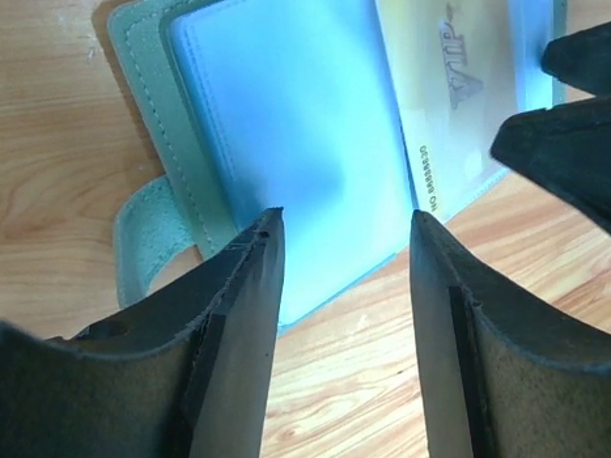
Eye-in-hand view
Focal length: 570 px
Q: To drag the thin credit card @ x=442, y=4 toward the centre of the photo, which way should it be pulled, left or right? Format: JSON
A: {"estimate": "left"}
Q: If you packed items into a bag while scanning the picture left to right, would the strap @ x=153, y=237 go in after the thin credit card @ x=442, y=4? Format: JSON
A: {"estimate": "no"}
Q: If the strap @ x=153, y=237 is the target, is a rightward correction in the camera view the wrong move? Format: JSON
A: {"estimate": "yes"}
